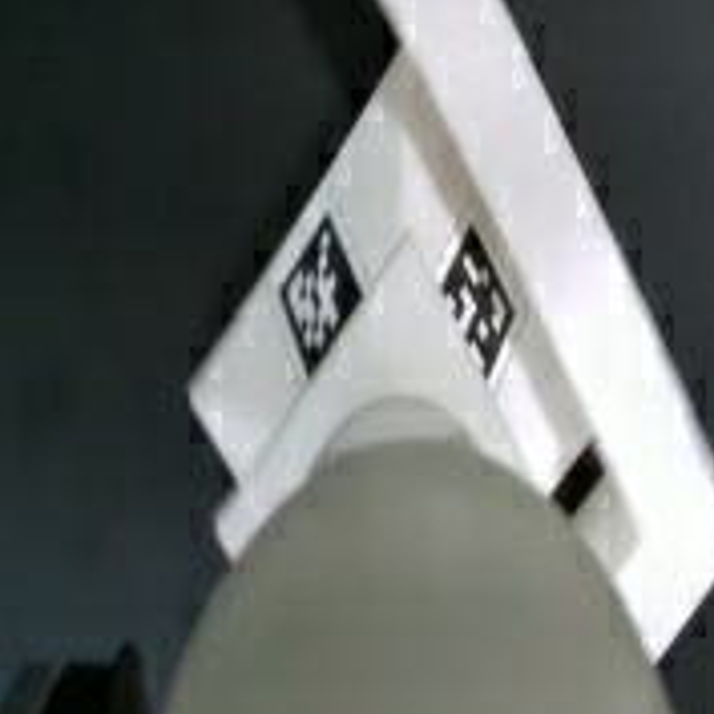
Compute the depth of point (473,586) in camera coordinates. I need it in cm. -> Approximately 6.9 centimetres.
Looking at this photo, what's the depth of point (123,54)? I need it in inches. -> Approximately 7.4 inches.
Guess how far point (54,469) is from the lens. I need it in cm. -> Approximately 20.6 centimetres.
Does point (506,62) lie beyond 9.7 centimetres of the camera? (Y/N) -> Y.
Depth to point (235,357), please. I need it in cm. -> Approximately 18.6 centimetres.
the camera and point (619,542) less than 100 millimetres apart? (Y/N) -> N.
